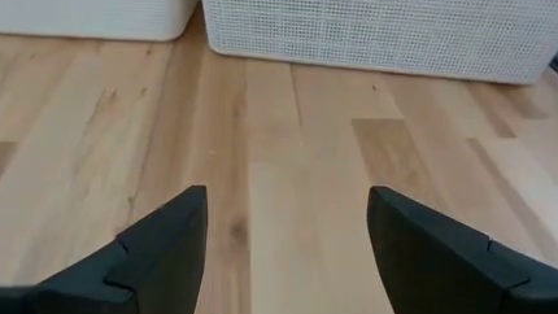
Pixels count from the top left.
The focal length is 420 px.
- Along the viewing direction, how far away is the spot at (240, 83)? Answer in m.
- About 0.389 m.
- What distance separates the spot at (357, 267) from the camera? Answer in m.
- Looks like 0.250 m.
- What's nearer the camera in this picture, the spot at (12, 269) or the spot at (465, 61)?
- Going with the spot at (12, 269).
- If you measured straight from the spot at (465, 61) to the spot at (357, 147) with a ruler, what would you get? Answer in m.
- Best guess: 0.164 m.
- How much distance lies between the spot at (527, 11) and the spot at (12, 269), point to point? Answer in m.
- 0.437 m or so.
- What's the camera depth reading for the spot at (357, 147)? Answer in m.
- The camera is 0.329 m from the spot at (357, 147).
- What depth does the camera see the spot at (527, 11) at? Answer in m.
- Roughly 0.370 m.
